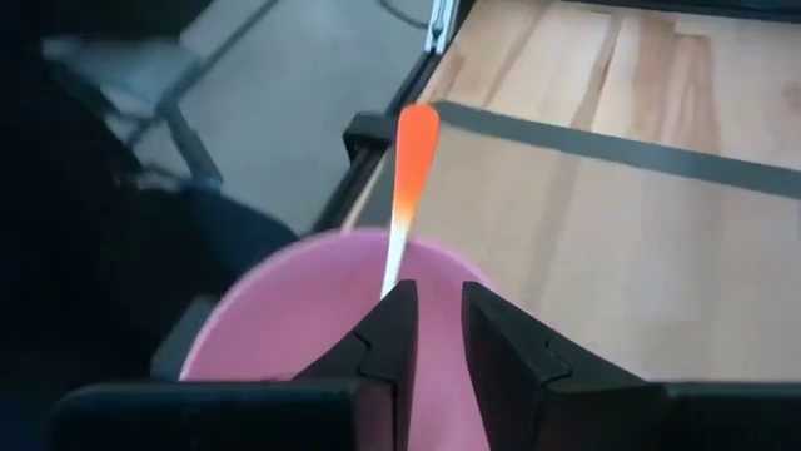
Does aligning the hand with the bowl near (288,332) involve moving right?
no

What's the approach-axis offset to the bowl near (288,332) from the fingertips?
About 8.8 cm, forward only.

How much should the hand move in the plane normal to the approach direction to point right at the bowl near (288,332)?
Move the gripper 7.1 cm left and 7.3 cm down.

